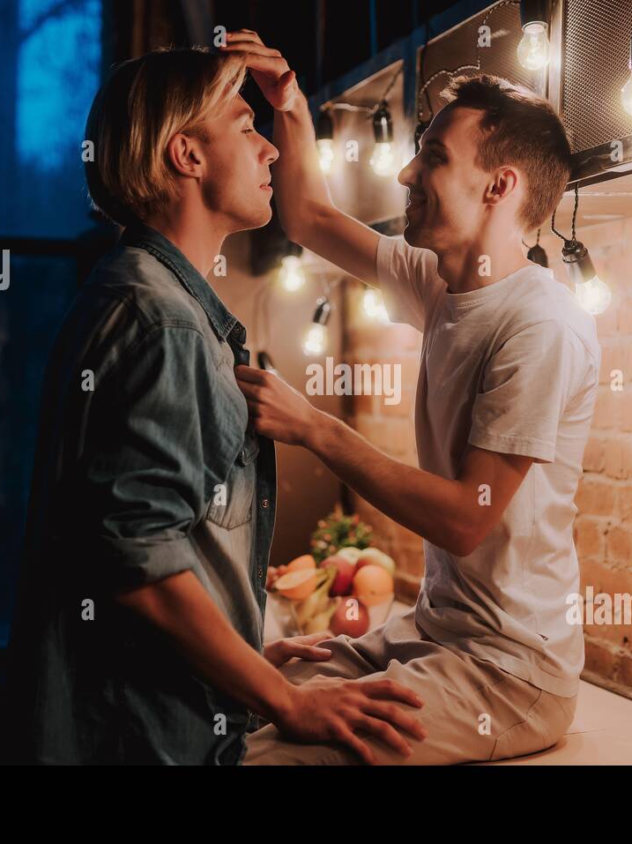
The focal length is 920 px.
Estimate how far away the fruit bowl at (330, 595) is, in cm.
249.2
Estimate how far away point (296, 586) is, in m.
2.43
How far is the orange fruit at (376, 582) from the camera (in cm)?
252.0
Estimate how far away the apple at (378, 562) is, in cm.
263.9
